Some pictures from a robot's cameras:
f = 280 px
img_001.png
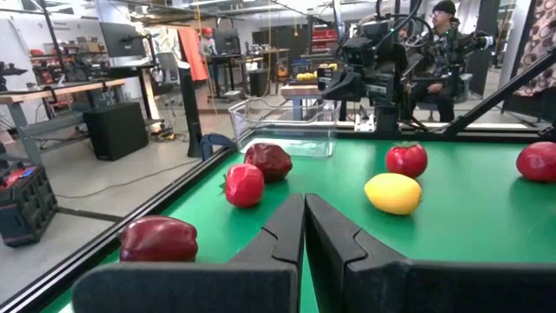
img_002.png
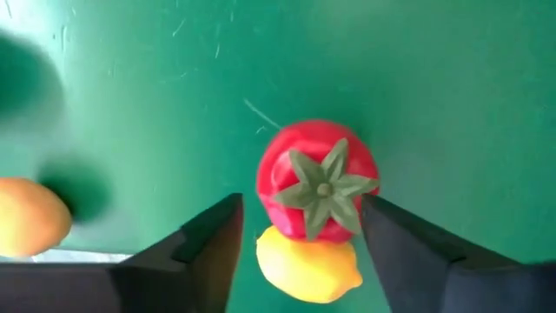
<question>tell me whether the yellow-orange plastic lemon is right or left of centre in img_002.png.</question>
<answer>left</answer>
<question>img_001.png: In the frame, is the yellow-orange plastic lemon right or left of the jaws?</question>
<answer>right</answer>
